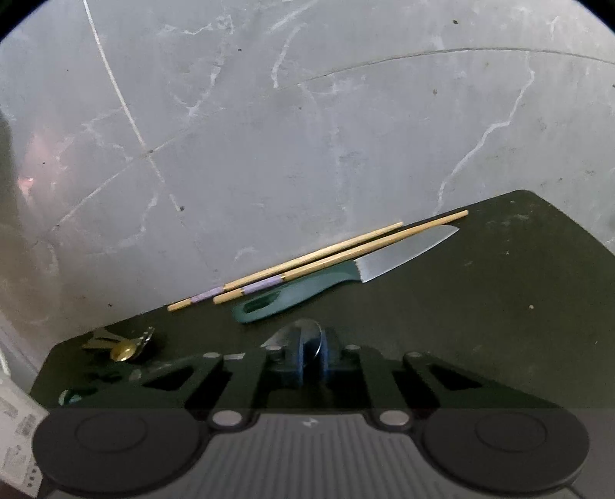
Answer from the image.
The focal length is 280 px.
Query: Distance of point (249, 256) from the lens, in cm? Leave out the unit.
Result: 24.8
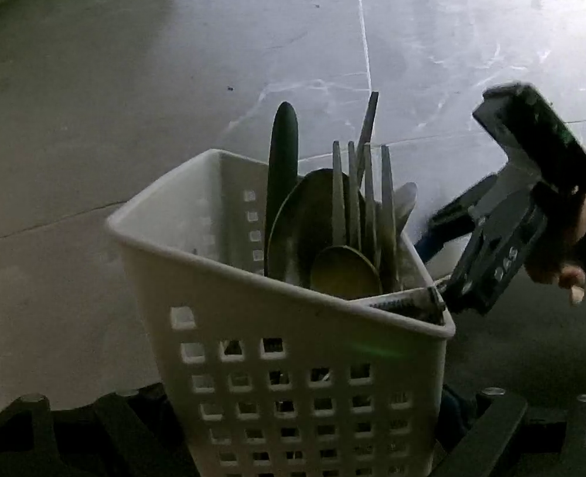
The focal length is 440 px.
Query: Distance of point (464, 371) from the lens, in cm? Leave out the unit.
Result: 26.9
